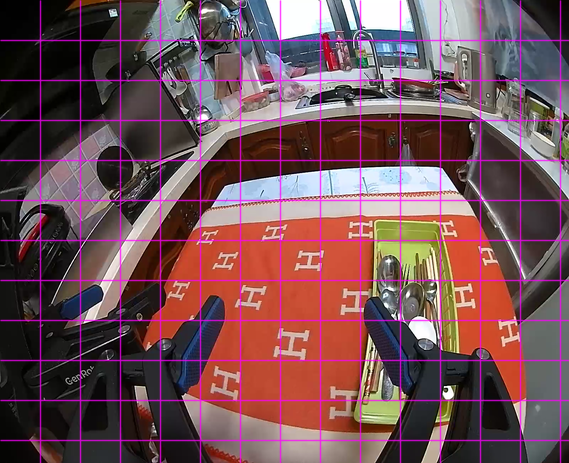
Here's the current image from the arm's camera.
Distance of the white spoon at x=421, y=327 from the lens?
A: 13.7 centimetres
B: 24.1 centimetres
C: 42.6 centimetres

B: 24.1 centimetres

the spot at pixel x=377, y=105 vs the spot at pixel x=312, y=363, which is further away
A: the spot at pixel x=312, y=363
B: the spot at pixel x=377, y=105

B: the spot at pixel x=377, y=105

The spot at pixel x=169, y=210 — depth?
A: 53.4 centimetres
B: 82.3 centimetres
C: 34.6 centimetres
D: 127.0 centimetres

A: 53.4 centimetres

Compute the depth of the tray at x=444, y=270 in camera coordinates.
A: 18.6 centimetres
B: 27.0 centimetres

B: 27.0 centimetres

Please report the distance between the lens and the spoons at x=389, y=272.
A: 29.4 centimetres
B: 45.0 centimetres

A: 29.4 centimetres

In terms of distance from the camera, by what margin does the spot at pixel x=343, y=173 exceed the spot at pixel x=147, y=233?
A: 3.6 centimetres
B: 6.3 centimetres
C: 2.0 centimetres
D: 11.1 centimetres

D: 11.1 centimetres

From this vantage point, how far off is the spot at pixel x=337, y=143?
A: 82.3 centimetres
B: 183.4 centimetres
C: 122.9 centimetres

A: 82.3 centimetres

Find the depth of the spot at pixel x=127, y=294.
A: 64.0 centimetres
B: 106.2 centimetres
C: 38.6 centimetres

C: 38.6 centimetres

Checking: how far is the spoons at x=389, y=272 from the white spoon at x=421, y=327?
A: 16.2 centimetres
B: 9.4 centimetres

B: 9.4 centimetres

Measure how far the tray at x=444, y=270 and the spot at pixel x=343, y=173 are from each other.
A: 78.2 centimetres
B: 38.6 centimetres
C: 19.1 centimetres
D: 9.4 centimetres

B: 38.6 centimetres

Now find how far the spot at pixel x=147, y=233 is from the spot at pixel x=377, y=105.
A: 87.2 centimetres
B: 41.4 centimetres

A: 87.2 centimetres

